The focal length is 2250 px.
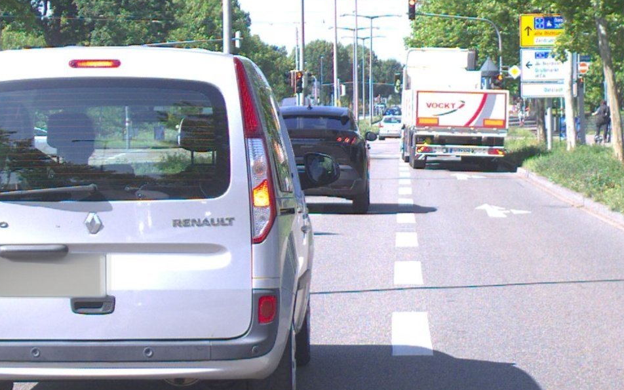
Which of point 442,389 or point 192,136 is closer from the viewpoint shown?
point 192,136

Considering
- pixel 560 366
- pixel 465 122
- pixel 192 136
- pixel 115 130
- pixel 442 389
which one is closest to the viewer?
pixel 115 130

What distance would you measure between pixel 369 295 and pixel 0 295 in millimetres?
9225

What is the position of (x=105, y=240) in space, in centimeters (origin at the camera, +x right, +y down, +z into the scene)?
(-86, 19, 938)

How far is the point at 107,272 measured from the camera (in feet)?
30.8

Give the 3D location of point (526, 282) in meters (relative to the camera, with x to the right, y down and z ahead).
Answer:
(1.89, 0.77, 19.82)

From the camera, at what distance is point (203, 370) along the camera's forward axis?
9.36 metres

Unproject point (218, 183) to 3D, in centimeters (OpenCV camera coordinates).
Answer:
(-39, -5, 946)

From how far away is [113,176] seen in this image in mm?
9837

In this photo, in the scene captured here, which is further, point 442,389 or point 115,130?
point 442,389

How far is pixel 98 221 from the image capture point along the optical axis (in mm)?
9371

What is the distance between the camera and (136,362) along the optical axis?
9356mm

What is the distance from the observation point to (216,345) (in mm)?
9400

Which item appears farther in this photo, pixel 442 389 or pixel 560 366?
pixel 560 366

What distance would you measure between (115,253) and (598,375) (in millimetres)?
4314

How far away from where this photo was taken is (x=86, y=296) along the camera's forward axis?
929cm

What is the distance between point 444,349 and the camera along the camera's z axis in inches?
563

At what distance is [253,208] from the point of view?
9.42 metres

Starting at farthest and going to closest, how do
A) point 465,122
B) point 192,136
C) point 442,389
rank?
point 465,122, point 442,389, point 192,136

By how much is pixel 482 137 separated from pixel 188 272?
174ft

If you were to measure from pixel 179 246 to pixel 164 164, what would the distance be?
0.49 m

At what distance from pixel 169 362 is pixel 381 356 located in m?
4.62

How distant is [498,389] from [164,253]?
11.2 ft
